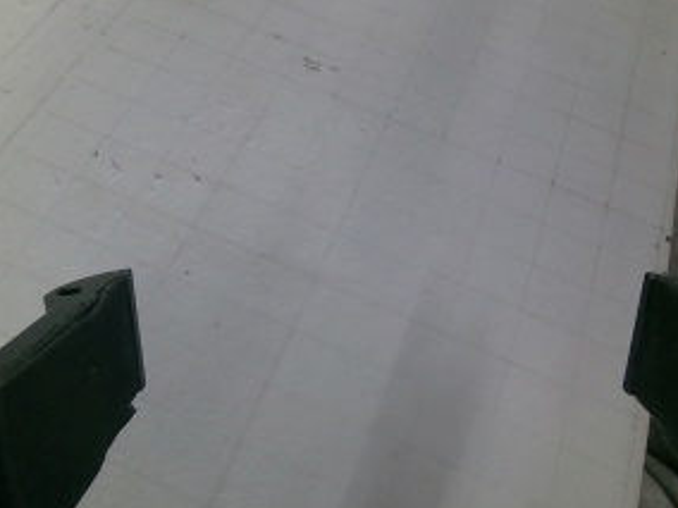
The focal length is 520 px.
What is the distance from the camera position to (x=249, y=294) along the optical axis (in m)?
0.18

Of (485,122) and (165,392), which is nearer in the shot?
(165,392)

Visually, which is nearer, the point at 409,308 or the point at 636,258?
the point at 409,308

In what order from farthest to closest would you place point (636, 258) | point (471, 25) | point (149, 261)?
1. point (471, 25)
2. point (636, 258)
3. point (149, 261)

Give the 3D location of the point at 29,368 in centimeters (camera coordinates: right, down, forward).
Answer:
(-3.8, 1.4, 6.2)

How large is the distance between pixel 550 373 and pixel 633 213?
0.08 m

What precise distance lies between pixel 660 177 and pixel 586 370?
9.8 cm

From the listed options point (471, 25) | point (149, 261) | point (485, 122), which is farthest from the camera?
point (471, 25)

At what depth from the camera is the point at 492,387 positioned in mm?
172

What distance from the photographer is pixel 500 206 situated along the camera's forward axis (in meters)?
0.20

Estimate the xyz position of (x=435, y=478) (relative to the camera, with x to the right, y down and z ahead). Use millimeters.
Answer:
(30, 69, 158)

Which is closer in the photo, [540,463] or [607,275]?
[540,463]

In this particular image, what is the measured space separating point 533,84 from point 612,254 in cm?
8.5

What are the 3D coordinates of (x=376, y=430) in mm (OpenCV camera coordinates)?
(12, 56, 162)

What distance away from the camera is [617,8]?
265 mm

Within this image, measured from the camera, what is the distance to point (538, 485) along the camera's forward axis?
0.526 feet

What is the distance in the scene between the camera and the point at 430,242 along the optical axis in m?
0.19

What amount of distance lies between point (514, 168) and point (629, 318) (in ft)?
0.24

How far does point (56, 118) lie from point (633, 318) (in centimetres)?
23.0

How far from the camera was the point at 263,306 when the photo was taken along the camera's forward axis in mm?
175

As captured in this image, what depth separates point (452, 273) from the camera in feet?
0.62

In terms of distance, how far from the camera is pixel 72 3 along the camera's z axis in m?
0.22

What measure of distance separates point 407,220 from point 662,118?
0.446 feet
